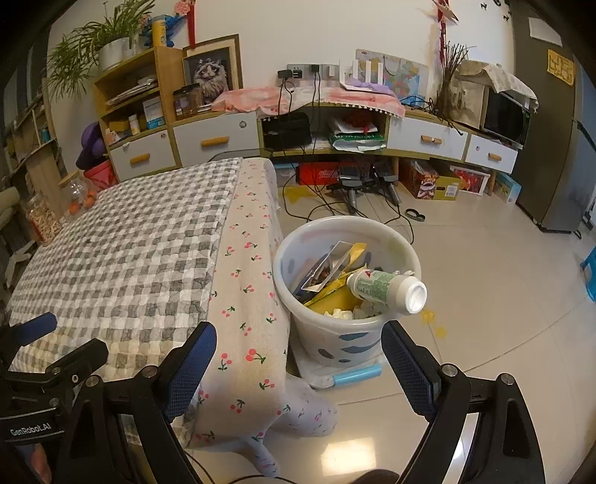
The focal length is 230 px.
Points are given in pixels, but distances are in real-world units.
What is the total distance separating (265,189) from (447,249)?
27.12 inches

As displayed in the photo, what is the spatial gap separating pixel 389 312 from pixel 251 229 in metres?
0.21

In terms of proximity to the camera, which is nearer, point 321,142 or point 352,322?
point 352,322

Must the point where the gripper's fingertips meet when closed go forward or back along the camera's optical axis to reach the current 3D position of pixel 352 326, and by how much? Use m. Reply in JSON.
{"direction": "forward", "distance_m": 0.086}

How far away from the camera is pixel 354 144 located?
0.84m

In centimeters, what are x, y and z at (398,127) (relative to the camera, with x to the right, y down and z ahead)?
(42.6, -58.2, 80.4)

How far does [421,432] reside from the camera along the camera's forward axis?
0.34m

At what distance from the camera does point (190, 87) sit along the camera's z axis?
71.8 cm

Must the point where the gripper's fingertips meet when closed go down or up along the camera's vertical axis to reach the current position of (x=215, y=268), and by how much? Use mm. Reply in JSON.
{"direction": "up", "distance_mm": 28}

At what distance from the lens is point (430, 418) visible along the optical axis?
54mm

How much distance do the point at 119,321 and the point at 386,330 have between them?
275mm

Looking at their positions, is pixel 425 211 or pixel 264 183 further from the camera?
pixel 425 211

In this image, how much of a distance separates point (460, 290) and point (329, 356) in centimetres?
53.9

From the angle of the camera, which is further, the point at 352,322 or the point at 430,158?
the point at 430,158

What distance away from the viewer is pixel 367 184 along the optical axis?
952mm

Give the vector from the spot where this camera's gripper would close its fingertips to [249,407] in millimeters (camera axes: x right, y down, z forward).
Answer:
(-41, 80, 26)

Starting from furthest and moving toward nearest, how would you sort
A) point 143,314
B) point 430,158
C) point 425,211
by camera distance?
1. point 430,158
2. point 425,211
3. point 143,314

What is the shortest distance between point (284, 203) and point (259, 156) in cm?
22.9

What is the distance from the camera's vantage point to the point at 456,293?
584 mm

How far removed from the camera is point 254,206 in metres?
0.36

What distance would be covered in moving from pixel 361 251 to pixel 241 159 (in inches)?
15.57

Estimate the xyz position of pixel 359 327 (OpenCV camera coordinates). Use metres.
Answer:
(0.060, 0.065, 0.216)

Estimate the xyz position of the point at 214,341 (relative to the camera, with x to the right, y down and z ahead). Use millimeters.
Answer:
(-42, 40, 105)

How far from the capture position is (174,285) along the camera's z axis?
0.796 feet

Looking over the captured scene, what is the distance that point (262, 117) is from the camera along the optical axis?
2.485ft

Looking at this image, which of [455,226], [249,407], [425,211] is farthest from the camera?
[425,211]

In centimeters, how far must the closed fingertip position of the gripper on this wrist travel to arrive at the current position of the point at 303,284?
20.4
